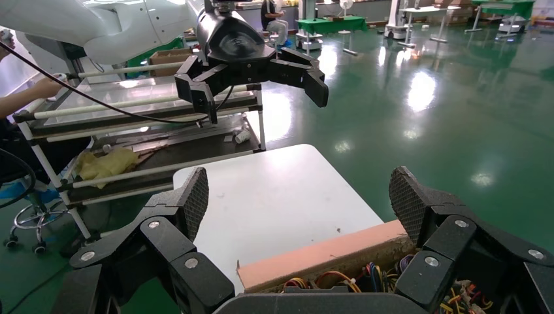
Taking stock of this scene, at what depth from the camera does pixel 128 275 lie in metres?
0.094

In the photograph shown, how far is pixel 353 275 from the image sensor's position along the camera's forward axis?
45.6 cm

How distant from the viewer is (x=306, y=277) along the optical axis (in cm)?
42.8

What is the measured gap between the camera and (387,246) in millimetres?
463

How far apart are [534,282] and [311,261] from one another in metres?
0.382

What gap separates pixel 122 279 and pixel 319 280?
384mm

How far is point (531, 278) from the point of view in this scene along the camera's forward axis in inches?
3.12

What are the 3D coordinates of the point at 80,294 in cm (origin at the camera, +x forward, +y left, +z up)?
(7.4, 5.2, -3.5)

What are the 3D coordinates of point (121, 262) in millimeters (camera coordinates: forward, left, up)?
(91, 50, -33)

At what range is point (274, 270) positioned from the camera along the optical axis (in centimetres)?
43.0

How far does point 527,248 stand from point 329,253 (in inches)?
15.11

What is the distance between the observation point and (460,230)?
95 millimetres

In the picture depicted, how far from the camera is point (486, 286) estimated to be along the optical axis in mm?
96

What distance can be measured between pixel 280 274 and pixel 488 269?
36.0 centimetres

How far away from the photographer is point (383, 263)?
469 mm

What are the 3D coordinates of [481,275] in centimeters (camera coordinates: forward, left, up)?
(9.5, -6.8, -3.9)

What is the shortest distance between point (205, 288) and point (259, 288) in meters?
0.361
